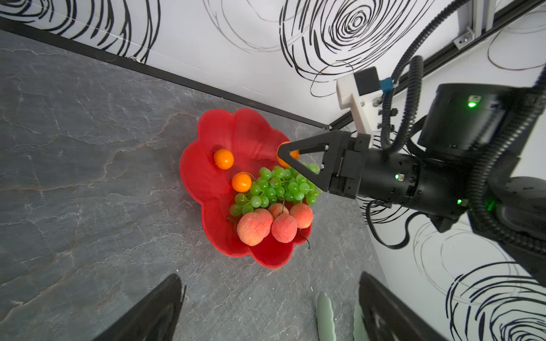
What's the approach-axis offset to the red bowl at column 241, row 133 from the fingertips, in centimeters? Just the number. 29.1
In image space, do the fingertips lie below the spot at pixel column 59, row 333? no
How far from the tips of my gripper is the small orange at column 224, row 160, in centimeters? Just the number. 23.7
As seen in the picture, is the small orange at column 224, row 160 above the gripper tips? yes
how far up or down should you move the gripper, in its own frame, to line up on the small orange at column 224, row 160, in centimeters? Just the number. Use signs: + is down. 3.3
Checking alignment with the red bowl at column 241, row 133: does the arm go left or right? left
